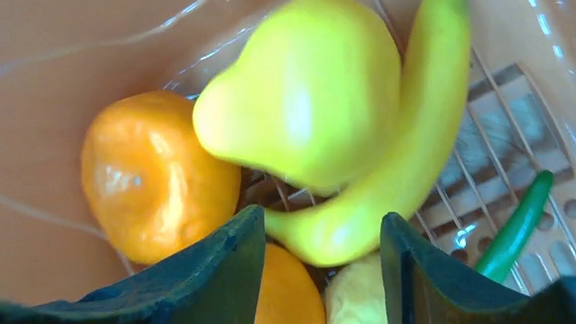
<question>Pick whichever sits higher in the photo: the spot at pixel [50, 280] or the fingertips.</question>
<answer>In the photo, the fingertips appear higher than the spot at pixel [50, 280].</answer>
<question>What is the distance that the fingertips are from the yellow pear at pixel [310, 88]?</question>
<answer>The gap is 4.5 centimeters.</answer>
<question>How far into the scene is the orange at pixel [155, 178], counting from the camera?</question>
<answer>The camera is 19.0 centimeters from the orange at pixel [155, 178].</answer>
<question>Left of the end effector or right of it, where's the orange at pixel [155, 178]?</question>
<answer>Left, I think.</answer>
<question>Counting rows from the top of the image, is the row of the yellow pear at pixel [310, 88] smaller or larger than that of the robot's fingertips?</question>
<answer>The row number is smaller for the yellow pear at pixel [310, 88].</answer>
